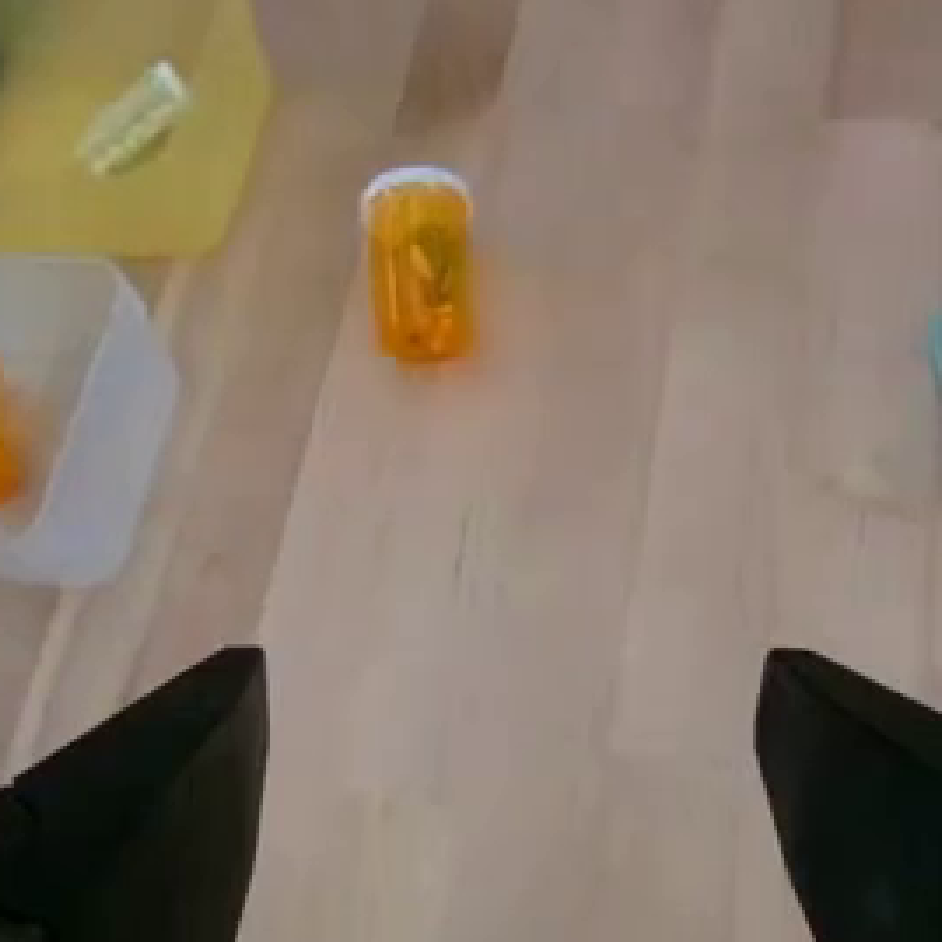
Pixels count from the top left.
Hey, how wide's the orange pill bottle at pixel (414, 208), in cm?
Around 4.3 cm across.
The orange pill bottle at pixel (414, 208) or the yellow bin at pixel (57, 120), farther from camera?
The yellow bin is more distant.
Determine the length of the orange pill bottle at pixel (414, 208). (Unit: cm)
close to 7.8 cm
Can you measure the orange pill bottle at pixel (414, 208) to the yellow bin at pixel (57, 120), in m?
The distance is about 0.241 m.
